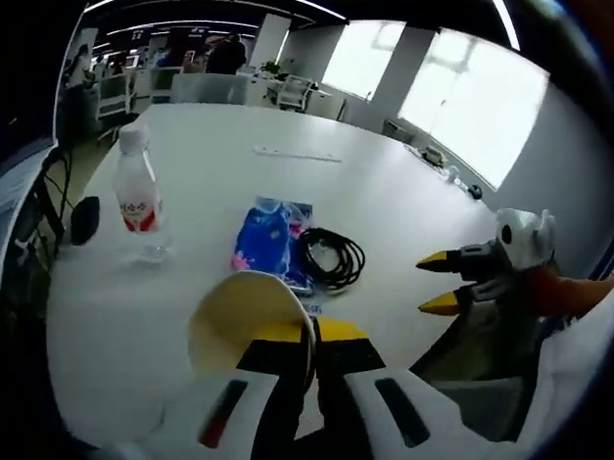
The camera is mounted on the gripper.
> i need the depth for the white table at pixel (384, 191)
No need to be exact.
60 centimeters
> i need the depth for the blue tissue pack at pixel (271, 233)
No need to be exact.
29 centimeters
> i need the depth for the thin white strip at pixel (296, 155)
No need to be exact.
58 centimeters
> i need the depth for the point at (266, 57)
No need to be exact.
415 centimeters
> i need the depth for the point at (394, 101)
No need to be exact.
250 centimeters
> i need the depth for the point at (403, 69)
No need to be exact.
217 centimeters
